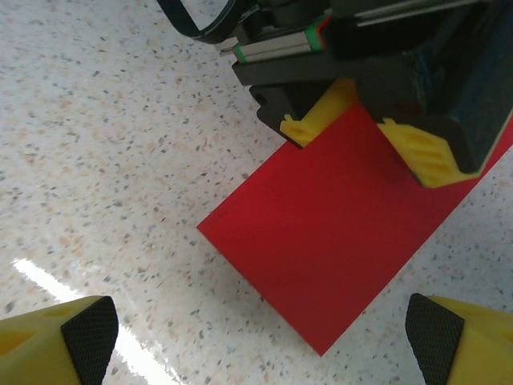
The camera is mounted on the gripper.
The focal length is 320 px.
> I need the approach-axis distance from the fingertips to the red sheet at (332, 216). Give it in inches.
3.1 inches
> So is the red sheet at (332, 216) left of the fingers, or right of them?
right
